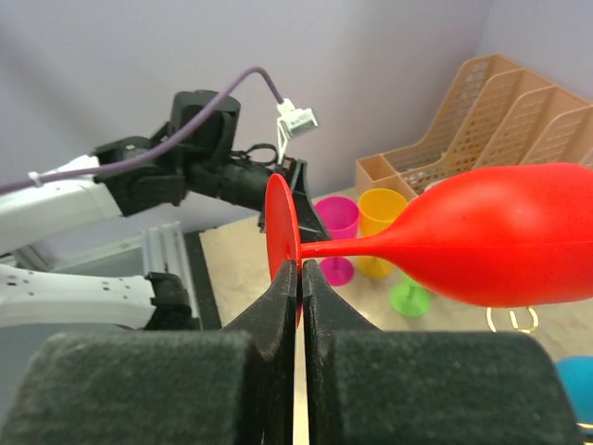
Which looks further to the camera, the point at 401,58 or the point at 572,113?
the point at 401,58

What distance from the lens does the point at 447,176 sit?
0.86 metres

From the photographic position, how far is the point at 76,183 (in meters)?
0.36

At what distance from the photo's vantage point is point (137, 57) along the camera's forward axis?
22.96 inches

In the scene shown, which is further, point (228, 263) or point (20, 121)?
point (228, 263)

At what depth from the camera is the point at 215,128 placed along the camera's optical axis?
391 millimetres

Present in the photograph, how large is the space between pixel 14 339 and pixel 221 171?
0.55 meters

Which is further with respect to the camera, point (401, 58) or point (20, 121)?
point (401, 58)

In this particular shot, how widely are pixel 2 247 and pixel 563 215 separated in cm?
47.0

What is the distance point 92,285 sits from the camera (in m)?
0.48

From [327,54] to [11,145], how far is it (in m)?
0.58

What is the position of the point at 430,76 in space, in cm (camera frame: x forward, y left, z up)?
(81.6, -28.8, 34.1)

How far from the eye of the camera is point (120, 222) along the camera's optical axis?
0.79 metres

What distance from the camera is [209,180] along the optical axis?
0.42 metres

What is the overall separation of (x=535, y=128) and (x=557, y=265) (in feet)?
2.27

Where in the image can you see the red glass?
(482, 236)

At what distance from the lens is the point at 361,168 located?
0.82 meters

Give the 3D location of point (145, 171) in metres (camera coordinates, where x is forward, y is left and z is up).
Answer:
(0.379, 0.165, 0.058)
